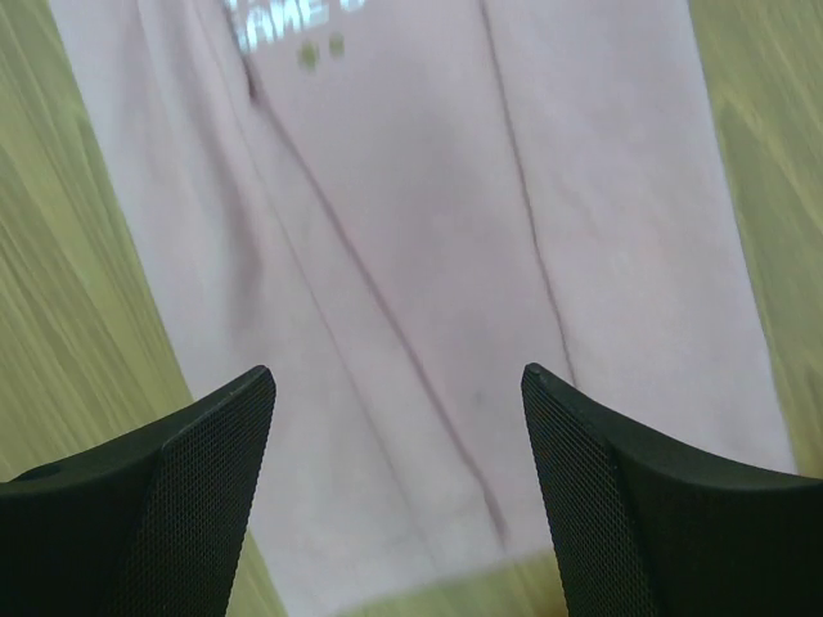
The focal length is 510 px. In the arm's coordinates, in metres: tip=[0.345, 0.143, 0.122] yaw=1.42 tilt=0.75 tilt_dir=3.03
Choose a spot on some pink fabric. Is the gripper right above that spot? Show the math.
Pink fabric: pixel (484, 193)
Going straight down, the gripper lands at: (410, 323)
Error right in the image ≈ 0.036 m
Error up in the image ≈ 0.064 m
Image right, in the arm's axes = (cos(yaw), sin(yaw)) = (cos(1.42), sin(1.42)) = (0.150, 0.989)
Image up, in the arm's axes = (-sin(yaw), cos(yaw)) = (-0.989, 0.150)
Move = error right × image right + error up × image up = 0.036 × (0.150, 0.989) + 0.064 × (-0.989, 0.150) = (-0.058, 0.045) m
Goal = tip + move = (0.345, 0.143) + (-0.058, 0.045) = (0.287, 0.188) m
Length of the move = √((-0.058)² + 0.045²) = 0.073 m
Lined up (within 0.02 m)? 0.073 ≥ 0.02, so no
